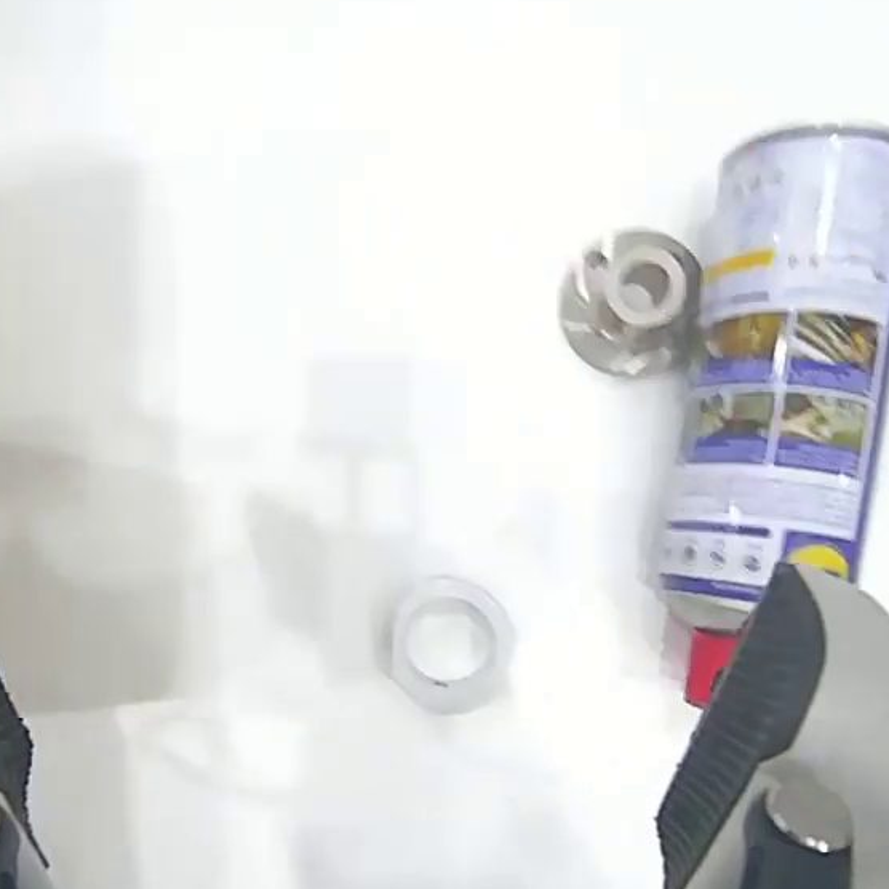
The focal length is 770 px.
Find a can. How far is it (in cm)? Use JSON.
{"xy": [792, 382], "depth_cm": 24.3}
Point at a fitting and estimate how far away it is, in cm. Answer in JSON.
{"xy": [629, 304], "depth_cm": 29.4}
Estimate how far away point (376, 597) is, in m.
0.319
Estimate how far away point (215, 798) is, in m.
0.328
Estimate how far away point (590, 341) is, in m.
0.303
